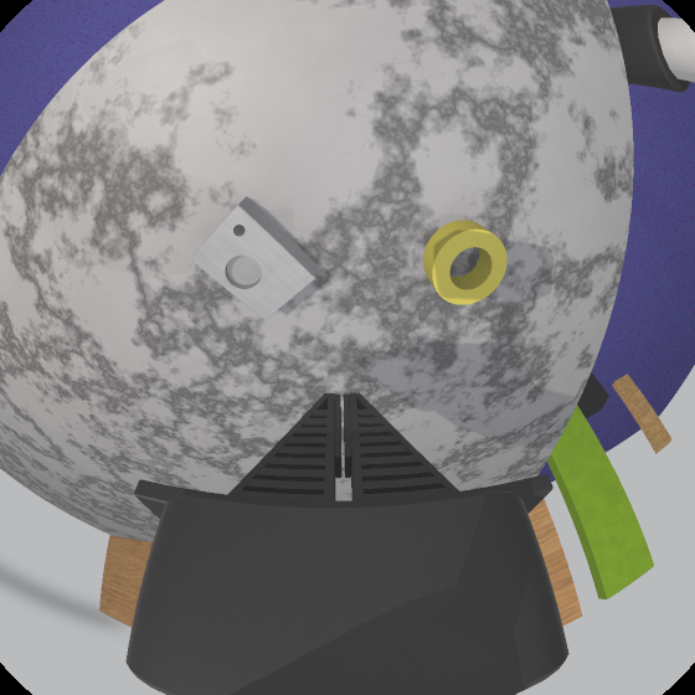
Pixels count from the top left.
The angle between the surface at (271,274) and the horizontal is 0 deg.
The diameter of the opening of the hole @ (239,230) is 0.7cm.
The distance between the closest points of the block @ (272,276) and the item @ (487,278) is 7.3cm.
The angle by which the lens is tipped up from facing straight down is 41 deg.
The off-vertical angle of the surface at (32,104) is 90 deg.
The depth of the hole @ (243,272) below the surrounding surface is 0.5cm.
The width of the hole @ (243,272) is 2.2cm.
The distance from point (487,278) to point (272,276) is 14.1cm.
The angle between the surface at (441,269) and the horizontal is 0 deg.
